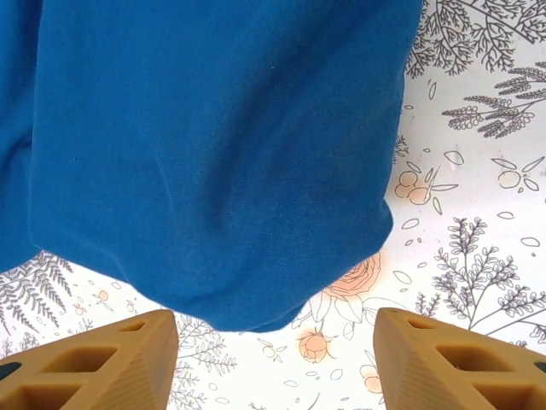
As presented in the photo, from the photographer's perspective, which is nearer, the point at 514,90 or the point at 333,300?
the point at 514,90

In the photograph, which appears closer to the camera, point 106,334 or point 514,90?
point 106,334

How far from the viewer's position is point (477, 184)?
0.496 feet

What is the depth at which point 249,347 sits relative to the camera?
0.212 meters

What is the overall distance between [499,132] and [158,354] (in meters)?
0.156

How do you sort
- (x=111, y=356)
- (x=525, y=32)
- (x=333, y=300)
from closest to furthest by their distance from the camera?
(x=111, y=356), (x=525, y=32), (x=333, y=300)

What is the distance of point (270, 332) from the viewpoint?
0.204 meters

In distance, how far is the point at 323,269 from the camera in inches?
5.72

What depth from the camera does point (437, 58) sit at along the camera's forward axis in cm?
14.9

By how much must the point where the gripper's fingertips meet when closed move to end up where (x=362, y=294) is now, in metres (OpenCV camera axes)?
(0.047, 0.014, 0.086)

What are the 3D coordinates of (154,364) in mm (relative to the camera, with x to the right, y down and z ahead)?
(-28, 38, 79)

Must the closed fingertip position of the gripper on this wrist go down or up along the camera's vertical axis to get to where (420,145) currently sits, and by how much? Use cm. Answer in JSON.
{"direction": "up", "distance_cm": 6.2}

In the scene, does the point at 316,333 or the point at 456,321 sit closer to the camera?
the point at 456,321

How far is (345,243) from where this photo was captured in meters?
0.142

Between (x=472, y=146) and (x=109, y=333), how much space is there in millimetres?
156

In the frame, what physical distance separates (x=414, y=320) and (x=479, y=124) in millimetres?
106

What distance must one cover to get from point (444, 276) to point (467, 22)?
4.51 inches

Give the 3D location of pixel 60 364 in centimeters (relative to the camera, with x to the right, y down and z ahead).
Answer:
(-4.3, 3.2, 6.7)

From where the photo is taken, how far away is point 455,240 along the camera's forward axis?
0.158 m

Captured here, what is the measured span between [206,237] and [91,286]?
157 mm

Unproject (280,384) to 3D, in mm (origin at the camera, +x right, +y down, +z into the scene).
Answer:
(4, 112, 208)

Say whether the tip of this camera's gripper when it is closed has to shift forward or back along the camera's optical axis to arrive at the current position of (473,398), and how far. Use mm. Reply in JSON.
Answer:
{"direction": "back", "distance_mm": 39}

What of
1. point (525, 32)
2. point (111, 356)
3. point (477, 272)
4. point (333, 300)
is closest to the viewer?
point (111, 356)

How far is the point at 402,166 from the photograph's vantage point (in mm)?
161

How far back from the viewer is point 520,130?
0.465ft

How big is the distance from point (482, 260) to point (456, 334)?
98 millimetres

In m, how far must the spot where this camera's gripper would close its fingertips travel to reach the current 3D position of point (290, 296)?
0.059
